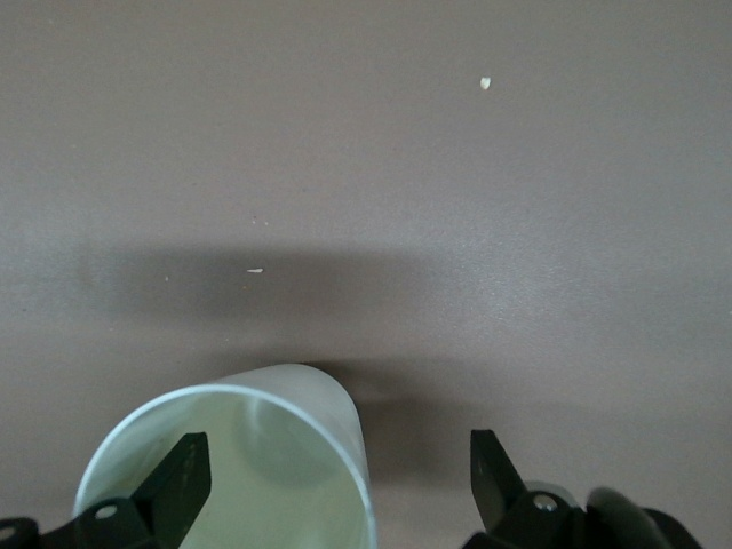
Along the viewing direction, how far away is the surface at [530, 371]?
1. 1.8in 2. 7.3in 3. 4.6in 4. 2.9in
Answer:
2
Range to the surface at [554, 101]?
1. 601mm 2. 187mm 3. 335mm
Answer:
2
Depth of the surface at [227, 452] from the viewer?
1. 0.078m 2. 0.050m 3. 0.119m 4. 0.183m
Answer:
4
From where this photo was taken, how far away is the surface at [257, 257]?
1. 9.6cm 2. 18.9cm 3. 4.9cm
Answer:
2
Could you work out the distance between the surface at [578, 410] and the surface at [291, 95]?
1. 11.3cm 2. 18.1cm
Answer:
2
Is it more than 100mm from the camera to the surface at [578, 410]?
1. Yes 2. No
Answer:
1
